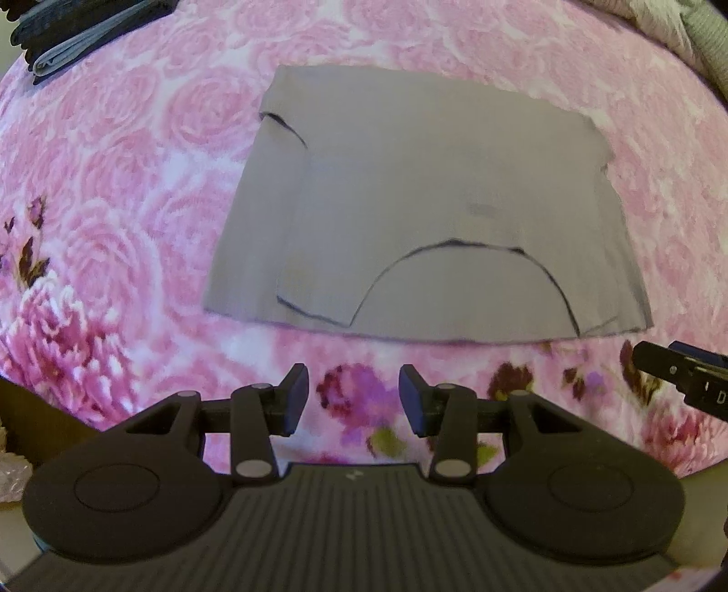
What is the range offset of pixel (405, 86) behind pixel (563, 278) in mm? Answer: 41 millimeters
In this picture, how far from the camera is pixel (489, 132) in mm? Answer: 273 millimeters
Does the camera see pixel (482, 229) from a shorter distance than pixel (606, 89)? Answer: Yep
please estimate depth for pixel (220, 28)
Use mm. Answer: 311 millimeters
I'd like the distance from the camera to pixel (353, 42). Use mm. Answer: 301 millimeters
